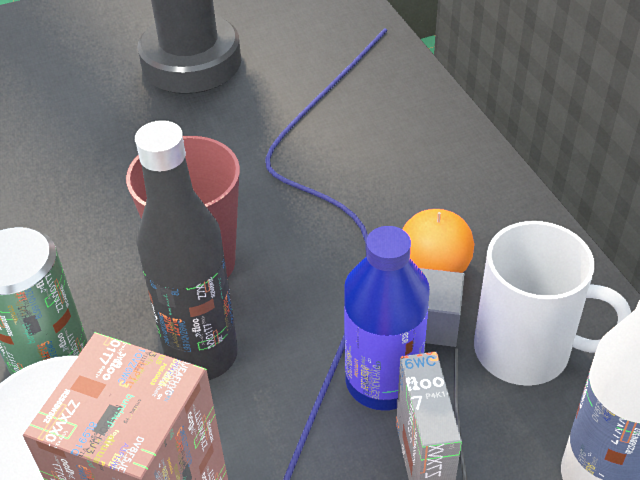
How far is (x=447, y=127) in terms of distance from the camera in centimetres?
95.5

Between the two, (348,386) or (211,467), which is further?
(348,386)

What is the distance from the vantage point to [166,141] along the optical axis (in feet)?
1.955

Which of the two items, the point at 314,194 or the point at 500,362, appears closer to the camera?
the point at 500,362

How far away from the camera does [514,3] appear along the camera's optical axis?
3.963ft

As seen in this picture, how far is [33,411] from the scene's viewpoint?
0.709m

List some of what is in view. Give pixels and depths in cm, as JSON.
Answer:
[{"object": "box", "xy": [426, 420], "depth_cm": 61.3}, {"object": "can", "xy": [35, 302], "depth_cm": 67.7}]

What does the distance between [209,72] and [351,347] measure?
16.48 inches

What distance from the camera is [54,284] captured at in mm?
686

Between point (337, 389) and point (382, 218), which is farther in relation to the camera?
point (382, 218)

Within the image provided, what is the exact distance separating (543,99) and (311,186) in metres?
0.452

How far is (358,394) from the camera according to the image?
2.369 ft

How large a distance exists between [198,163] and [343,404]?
240 mm

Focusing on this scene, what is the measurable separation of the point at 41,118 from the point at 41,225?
0.529 feet

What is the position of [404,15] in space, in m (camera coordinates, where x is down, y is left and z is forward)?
(-0.589, -0.222, 2.450)

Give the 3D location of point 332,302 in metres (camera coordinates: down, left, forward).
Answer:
(0.054, -0.011, 0.800)

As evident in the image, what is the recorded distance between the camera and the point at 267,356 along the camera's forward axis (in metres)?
0.762

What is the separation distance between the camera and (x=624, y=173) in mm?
1091
